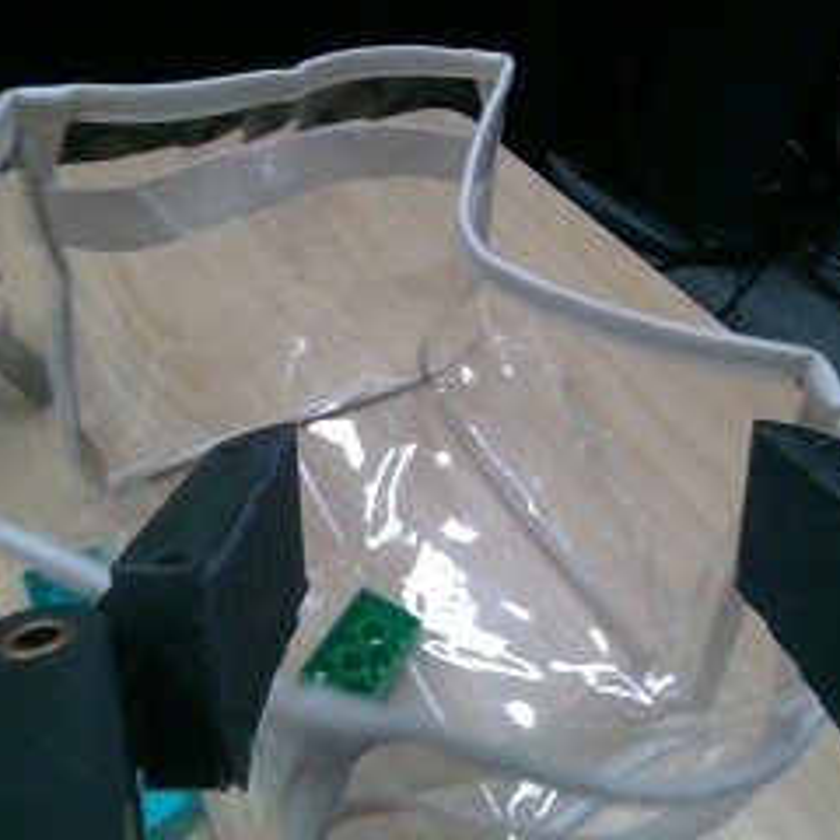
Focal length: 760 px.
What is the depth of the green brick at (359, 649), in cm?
31.6
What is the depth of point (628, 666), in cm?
34.9
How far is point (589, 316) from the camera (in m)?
0.204
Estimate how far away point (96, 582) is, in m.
0.107
